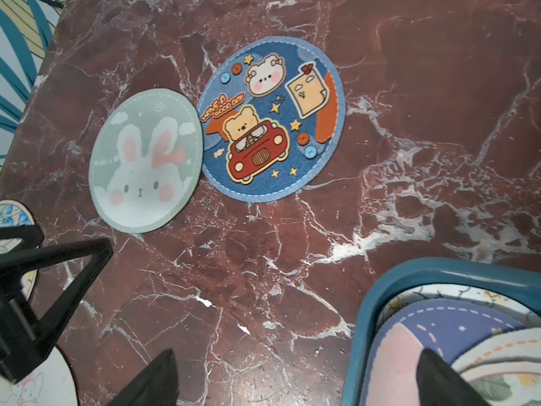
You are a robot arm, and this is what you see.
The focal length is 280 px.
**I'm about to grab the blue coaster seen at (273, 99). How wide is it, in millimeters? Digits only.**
170

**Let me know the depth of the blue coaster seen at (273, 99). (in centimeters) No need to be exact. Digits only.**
31

